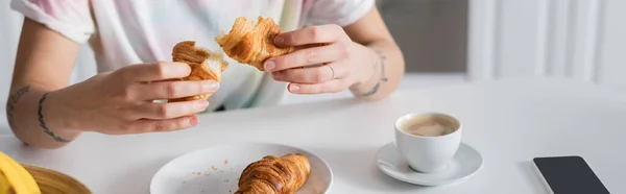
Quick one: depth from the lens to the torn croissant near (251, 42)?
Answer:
4.8 feet
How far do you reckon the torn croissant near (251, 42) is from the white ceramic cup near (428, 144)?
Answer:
0.9 feet
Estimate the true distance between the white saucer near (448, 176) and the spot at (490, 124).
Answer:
0.8 feet
